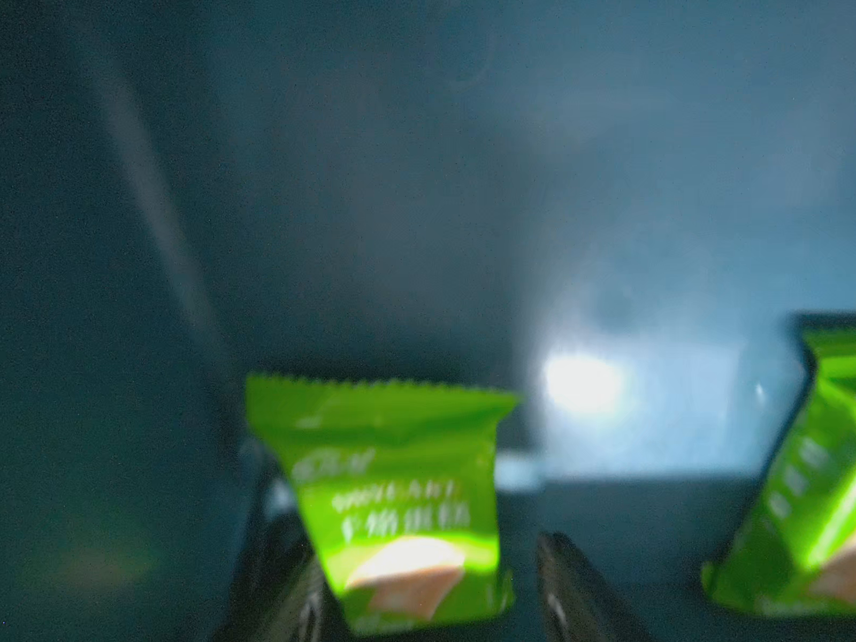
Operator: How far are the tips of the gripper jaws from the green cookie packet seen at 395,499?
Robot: About 21 mm.
